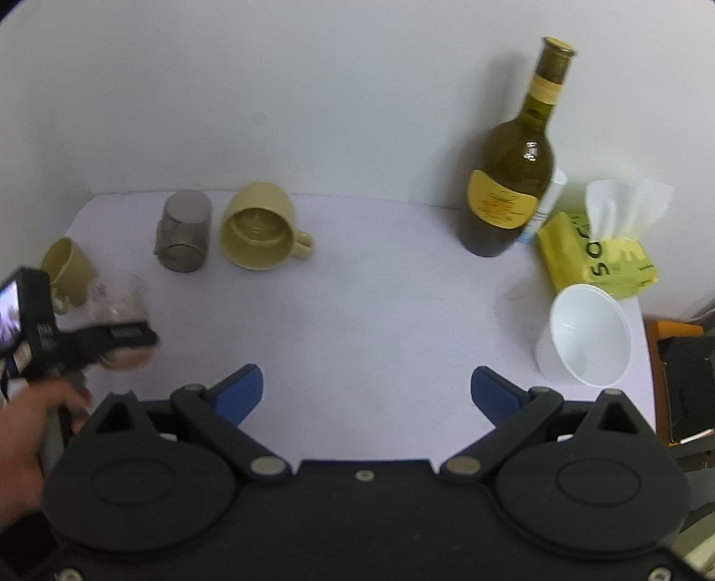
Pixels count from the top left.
Input: What depth would a depth sensor at the camera report for the point at (176, 470)? I need it in centimeters. No need to be exact.
Output: Close to 5 cm.
Input: Estimate the distance between the camera and the point at (460, 159). I need it in centimeters. No need to be exact.
Output: The depth is 37 cm.
Input: Please compare the point at (507, 80) and the point at (177, 286) and say which is nearer to the camera.
Output: Pretty sure it's the point at (507, 80).
Input: What is the depth value of the point at (199, 157)? I need it in centimeters. No need to be exact.
Output: That's 39 cm.
Input: Between the point at (460, 159) and the point at (177, 286), what's the distance? I need it in centimeters. No need to be exact.
Output: I get 39 cm.
Input: Please verify whether the lens is less than 80 cm from the point at (397, 361).
Output: Yes
